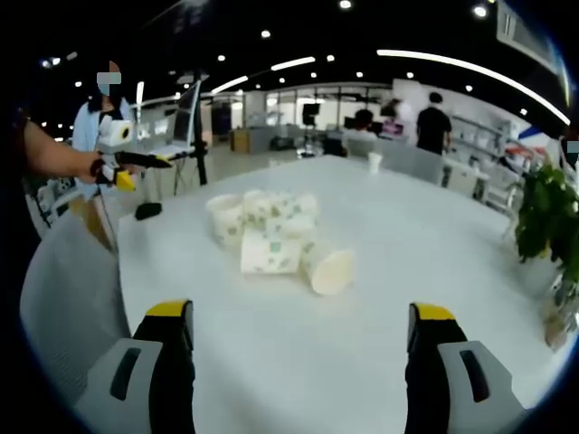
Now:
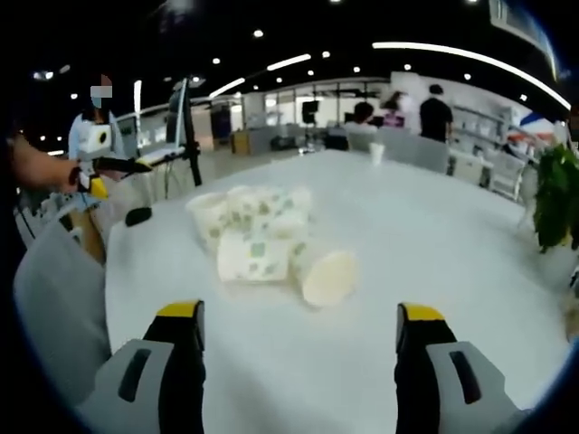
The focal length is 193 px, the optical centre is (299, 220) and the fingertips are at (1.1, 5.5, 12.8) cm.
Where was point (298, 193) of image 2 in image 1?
[306, 199]
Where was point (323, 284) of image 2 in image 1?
[328, 277]
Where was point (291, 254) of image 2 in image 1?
[302, 251]
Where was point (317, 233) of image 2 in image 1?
[322, 234]
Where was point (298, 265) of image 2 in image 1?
[308, 261]
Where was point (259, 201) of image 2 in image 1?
[271, 205]
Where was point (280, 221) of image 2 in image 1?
[291, 224]
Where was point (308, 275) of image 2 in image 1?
[316, 269]
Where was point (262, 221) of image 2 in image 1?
[276, 223]
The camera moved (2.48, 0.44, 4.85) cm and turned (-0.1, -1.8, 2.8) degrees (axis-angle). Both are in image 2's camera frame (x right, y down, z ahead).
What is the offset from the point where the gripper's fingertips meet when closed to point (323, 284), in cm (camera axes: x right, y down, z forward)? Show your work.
Same point in image 1: (328, 277)
Lens distortion: too large to triangulate
Depth ≈ 19.5 cm
Right of the camera ≈ 2.5 cm
Down from the camera ≈ 6.8 cm
From the fingertips = (right, down, depth) - fingertips = (2.5, 6.8, 19.5) - (1.1, 5.5, 12.8) = (1.4, 1.3, 6.7) cm
Between the fingers? no
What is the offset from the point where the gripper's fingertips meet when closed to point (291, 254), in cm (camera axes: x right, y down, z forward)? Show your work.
Same point in image 1: (302, 251)
Lens distortion: small
Corrected for the turn = (302, 251) rotated by (0.1, 1.8, -2.8) degrees = (310, 250)
Shift in x = 310 - 291 = 19 px
Pixels from centre = 310 - 299 = 11 px
Depth = (focal length × move right - pixels from centre × move ahead) / shift = (193 × 2.48 - 11 × 4.85) / 19 = (478.64 - 53.35) / 19 = 425.29 / 19 = 22.4 cm
Right of the camera ≈ -0.9 cm
Down from the camera ≈ 4.1 cm
From the fingertips = (right, down, depth) - fingertips = (-0.9, 4.1, 22.4) - (1.1, 5.5, 12.8) = (-2.0, -1.4, 9.6) cm
Between the fingers? no
